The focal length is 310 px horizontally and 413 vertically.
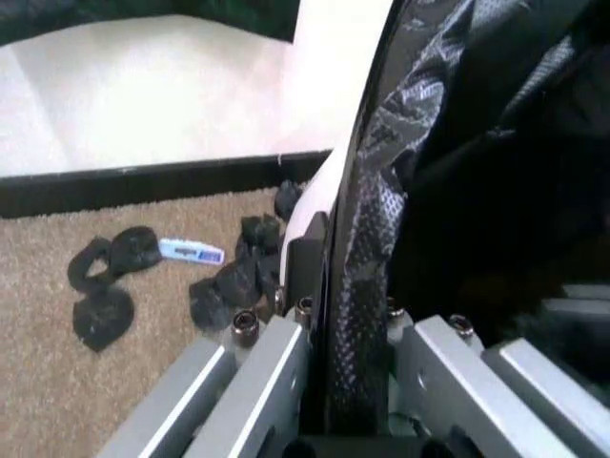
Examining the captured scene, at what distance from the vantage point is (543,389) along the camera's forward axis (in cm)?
6.6

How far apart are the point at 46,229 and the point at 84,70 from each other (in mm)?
183

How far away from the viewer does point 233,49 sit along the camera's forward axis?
0.388 m

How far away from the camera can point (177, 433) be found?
2.51 inches

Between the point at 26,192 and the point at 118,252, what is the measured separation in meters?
0.123

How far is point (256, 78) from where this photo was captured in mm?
423

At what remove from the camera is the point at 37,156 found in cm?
37.8

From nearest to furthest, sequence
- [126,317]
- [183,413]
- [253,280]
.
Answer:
[183,413] → [126,317] → [253,280]

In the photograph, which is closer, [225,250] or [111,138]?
[111,138]

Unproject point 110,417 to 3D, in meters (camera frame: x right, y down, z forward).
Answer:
(-0.208, 0.150, 0.328)

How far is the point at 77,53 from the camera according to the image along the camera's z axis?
330 millimetres

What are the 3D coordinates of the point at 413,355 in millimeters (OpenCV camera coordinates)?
(29, 25, 82)

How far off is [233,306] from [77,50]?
0.285 m

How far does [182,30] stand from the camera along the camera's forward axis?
0.353 m

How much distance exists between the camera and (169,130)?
423 millimetres

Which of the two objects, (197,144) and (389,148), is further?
(197,144)

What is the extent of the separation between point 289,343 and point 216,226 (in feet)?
1.406

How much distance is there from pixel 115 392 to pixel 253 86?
329 millimetres

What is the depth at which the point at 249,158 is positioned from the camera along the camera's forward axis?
505mm

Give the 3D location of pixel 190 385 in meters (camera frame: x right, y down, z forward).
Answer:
(-0.026, 0.026, 0.069)

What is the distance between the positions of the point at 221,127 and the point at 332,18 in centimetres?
19.1

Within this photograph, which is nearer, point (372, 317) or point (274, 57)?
point (372, 317)

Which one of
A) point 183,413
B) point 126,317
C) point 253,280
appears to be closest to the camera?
point 183,413
